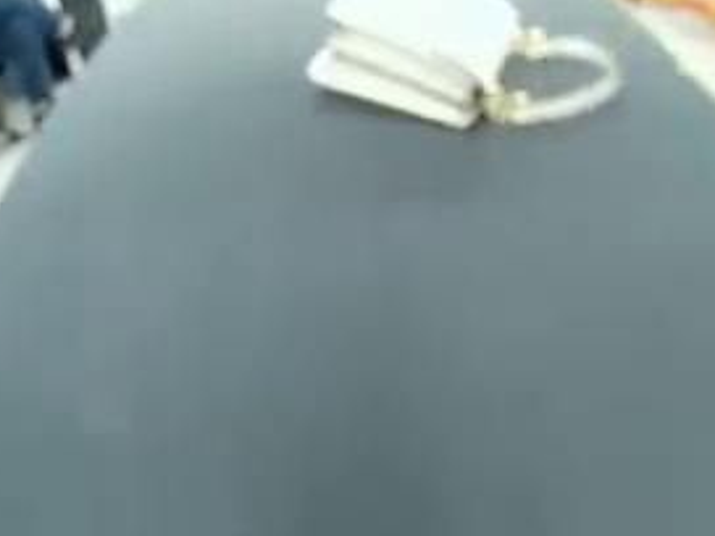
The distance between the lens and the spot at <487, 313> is 11.3 in.
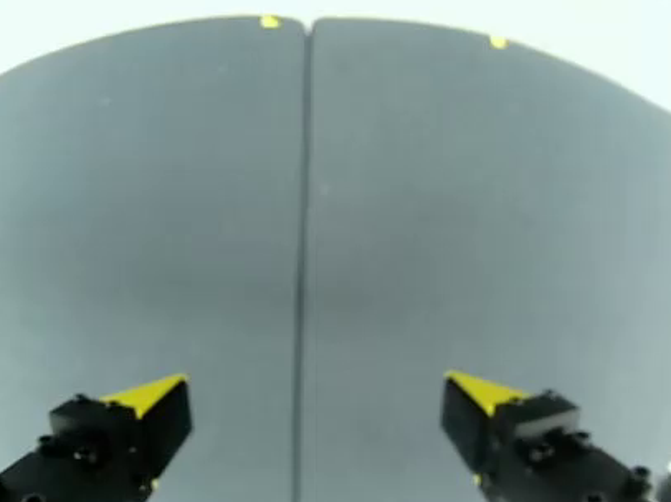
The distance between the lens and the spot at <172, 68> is 12.5 in.
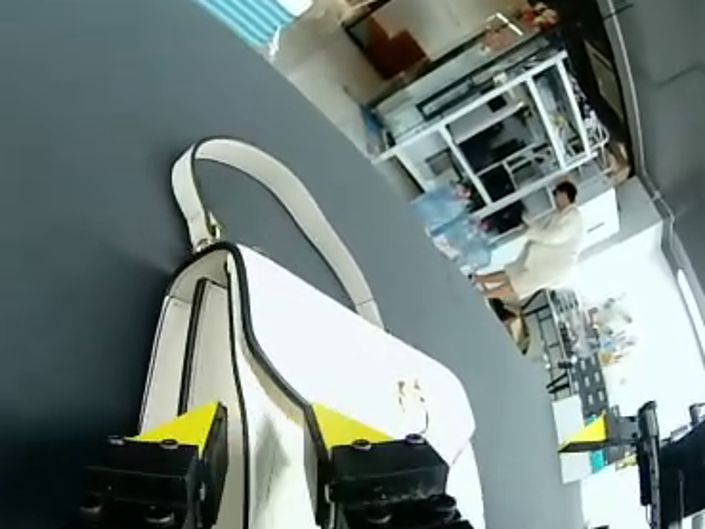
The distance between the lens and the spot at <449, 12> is 181.6 in.
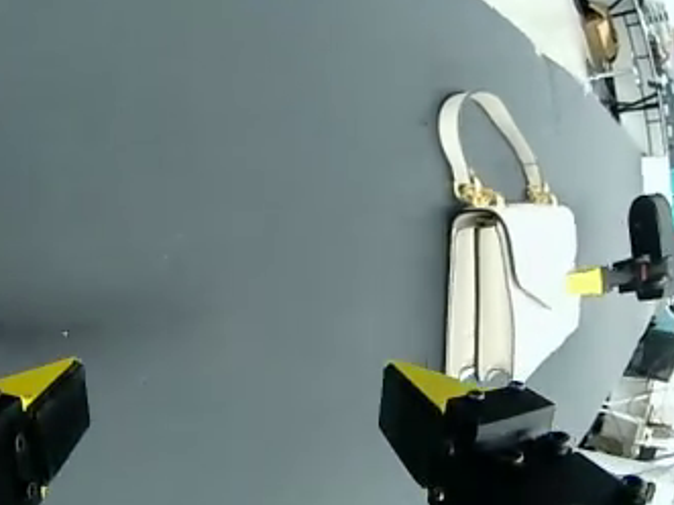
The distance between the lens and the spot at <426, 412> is 3.6 in.
